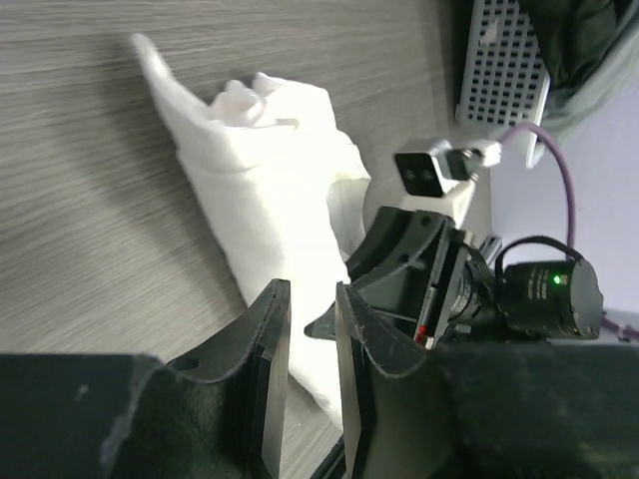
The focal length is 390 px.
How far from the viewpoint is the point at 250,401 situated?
62 mm

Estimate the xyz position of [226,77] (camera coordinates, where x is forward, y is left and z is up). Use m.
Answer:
(0.227, 0.055, 0.096)

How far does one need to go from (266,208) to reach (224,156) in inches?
1.31

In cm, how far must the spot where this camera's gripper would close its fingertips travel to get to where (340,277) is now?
10.1

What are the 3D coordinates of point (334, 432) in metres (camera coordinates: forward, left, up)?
(0.346, -0.013, -0.169)

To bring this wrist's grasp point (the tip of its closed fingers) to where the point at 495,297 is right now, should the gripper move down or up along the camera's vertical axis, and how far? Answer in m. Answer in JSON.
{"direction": "down", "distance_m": 0.027}

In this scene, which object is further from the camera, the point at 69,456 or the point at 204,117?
the point at 204,117

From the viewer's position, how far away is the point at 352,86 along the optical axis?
33.0 cm

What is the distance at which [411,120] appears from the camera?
0.42 meters

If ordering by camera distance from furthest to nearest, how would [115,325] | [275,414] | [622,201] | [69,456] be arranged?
1. [622,201]
2. [115,325]
3. [275,414]
4. [69,456]

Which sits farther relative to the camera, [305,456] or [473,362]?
[305,456]

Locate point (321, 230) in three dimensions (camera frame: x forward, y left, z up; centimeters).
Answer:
(23.1, -0.1, 0.7)

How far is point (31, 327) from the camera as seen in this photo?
6.32 inches

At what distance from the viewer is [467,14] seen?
20.55 inches

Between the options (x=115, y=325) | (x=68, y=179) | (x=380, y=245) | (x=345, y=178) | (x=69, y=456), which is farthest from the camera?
(x=345, y=178)

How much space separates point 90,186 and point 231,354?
0.449 feet

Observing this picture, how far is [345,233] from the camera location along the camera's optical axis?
1.109ft

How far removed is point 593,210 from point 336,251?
60.7 centimetres

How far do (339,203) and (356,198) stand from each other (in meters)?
0.03

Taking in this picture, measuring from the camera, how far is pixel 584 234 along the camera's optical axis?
0.68m

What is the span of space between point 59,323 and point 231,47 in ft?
0.57

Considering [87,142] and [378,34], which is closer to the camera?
[87,142]

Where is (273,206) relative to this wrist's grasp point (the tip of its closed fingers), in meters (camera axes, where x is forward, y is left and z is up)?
(0.050, 0.021, 0.036)

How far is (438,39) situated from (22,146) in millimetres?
447

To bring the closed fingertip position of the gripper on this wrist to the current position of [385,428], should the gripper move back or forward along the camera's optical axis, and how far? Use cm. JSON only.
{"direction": "back", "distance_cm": 9.2}

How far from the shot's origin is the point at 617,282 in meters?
0.68

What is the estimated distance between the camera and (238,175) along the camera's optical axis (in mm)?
186
